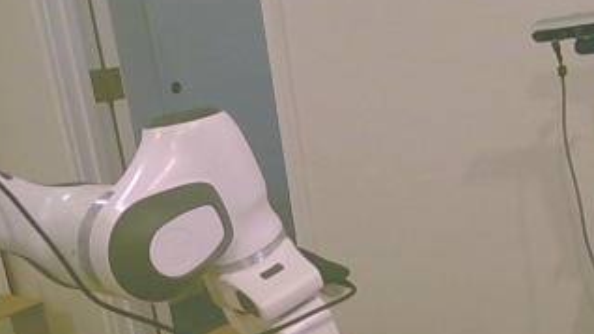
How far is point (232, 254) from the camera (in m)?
0.642
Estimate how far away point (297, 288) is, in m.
0.628
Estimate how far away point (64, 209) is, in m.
0.625
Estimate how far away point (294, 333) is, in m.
0.627
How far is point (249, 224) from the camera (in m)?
0.642
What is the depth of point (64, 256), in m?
0.611
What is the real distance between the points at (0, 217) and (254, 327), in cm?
25.3
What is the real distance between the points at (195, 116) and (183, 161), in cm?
4.2
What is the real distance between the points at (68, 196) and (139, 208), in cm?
11.0
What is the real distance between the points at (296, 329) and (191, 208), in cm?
13.8
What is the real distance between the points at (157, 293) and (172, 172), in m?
0.099
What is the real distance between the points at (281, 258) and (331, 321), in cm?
7.4
